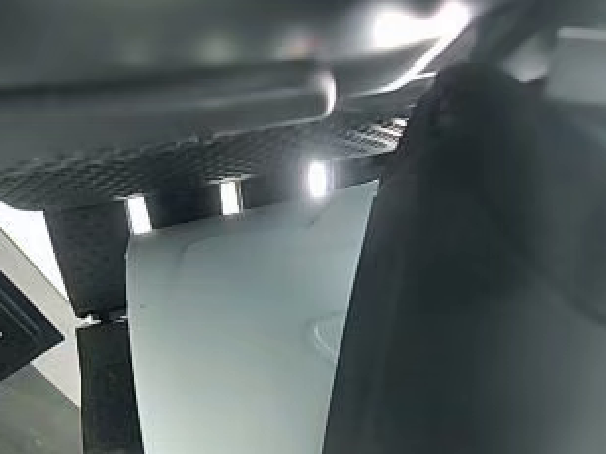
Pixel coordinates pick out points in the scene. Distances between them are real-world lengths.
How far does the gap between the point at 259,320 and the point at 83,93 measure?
0.05 metres

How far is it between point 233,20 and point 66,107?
2.0 centimetres

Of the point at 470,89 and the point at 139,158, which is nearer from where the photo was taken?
the point at 470,89

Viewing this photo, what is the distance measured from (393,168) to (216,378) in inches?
1.81

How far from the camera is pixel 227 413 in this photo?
94 mm

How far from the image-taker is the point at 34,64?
0.187 feet

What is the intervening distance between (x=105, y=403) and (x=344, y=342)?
65 millimetres

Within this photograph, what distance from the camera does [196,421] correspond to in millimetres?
94

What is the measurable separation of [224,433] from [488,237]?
0.06 meters

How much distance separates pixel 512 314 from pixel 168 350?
58mm

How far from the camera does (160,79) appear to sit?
59mm

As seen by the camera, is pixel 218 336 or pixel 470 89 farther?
pixel 218 336

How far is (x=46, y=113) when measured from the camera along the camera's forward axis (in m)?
0.06

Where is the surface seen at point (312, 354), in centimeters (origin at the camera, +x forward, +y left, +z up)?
(9.6, -0.1, -2.0)

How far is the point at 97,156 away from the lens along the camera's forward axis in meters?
0.09

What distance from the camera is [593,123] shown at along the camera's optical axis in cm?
5.2

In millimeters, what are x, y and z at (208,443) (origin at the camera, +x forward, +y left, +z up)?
(93, 15, -33)

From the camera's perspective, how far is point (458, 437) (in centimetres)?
6.3

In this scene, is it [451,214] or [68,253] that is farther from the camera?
[68,253]

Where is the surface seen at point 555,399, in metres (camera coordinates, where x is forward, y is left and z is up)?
(0.057, -0.023, -0.016)

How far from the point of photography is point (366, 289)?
74 millimetres
